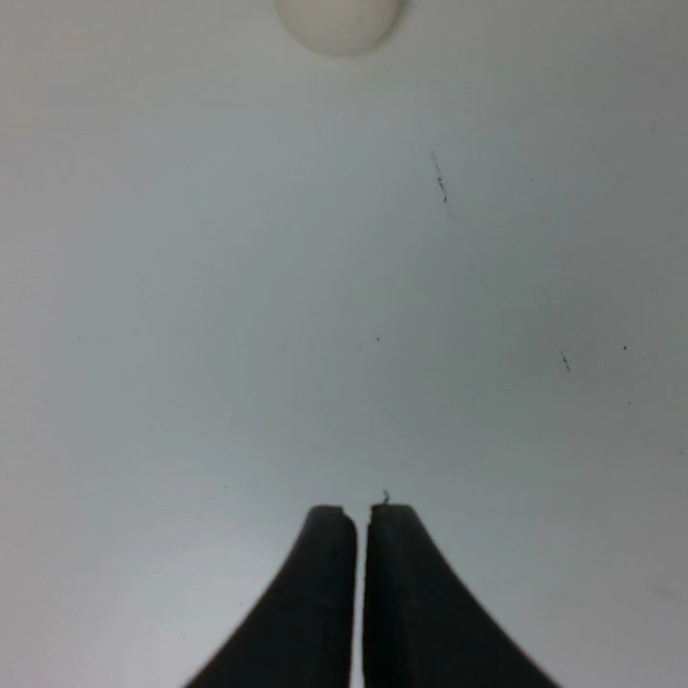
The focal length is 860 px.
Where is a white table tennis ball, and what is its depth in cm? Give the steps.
Position in the image: (339, 36)
Edges: (286, 28), (389, 28)
Apparent span = 389 - 286 = 103 px
True span: about 3.3 cm
Distance from the camera = focal length * true span / apparent span = 860 * 3.3 / 103 = 27.6 cm
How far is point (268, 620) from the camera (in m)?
0.085
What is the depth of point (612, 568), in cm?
26.9
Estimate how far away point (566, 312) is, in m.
0.277
